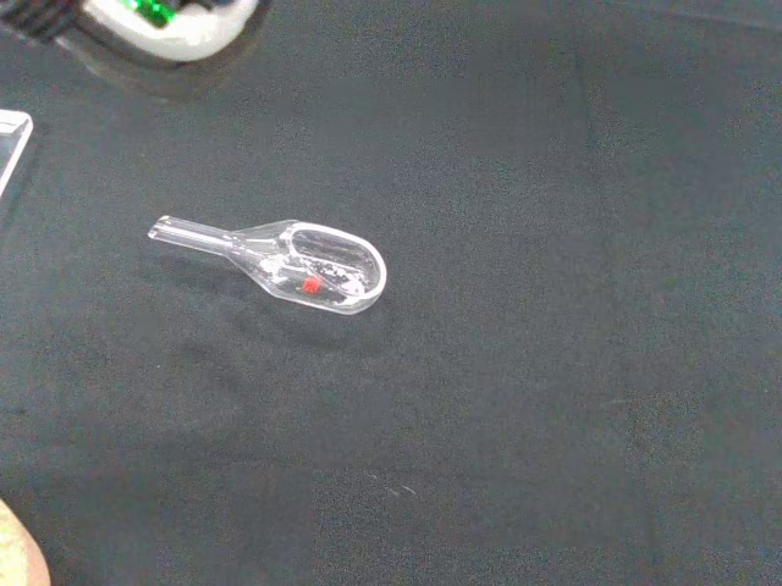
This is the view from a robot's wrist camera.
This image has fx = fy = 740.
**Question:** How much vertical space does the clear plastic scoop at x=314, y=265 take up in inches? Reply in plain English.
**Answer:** It stands 0.6 inches high.

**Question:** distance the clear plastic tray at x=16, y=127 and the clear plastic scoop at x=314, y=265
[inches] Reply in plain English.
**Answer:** Around 6.7 inches, point to point.

